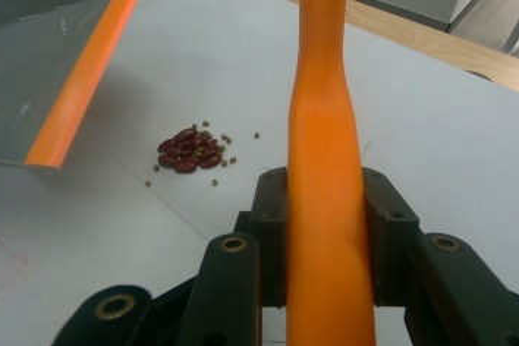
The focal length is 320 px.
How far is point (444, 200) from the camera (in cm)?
23.2
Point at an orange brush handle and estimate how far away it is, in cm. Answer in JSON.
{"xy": [329, 276], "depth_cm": 7.9}
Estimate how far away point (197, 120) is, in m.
0.280
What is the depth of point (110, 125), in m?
0.277
